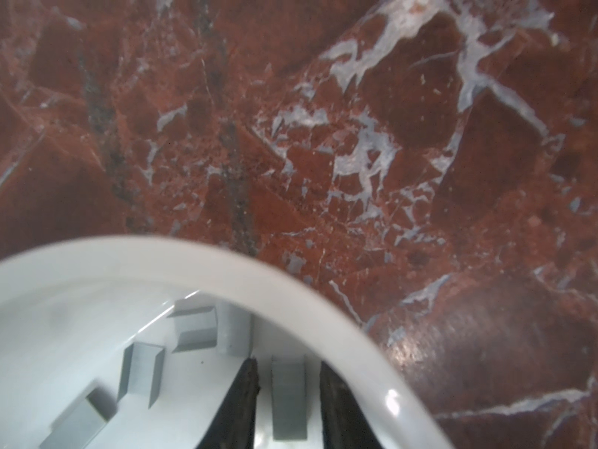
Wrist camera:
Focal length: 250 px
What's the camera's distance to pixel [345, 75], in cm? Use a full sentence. From the viewpoint of this photo, pixel [345, 75] is 10.1cm away.
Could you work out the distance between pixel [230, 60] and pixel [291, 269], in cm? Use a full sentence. The real-world distance between pixel [230, 60] and pixel [291, 269] is approximately 8.2cm.
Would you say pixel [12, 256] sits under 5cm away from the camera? no
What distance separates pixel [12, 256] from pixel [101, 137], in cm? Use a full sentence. The Euclidean distance from pixel [12, 256] to pixel [101, 137] measures 6.0cm.
